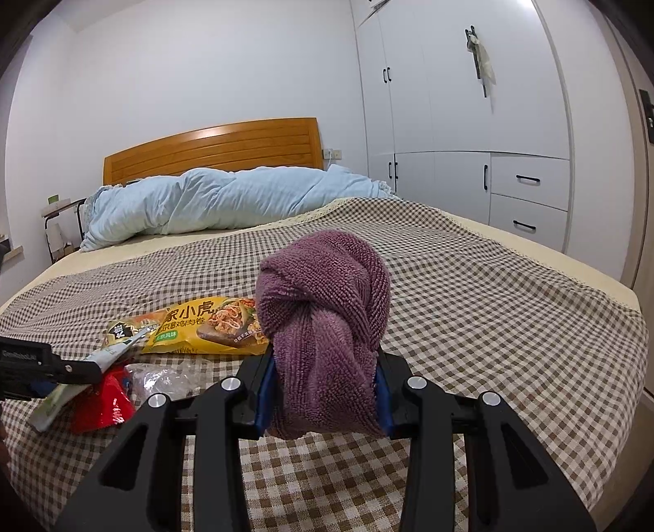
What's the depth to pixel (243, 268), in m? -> I'd estimate 0.418 m.
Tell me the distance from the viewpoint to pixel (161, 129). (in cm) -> 143.4 cm, roughly.
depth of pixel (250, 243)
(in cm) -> Around 58.7 cm.
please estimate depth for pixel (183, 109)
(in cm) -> 144.4 cm, roughly.
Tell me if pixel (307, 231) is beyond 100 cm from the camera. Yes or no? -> No
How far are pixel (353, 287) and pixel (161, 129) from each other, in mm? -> approx 2136 mm
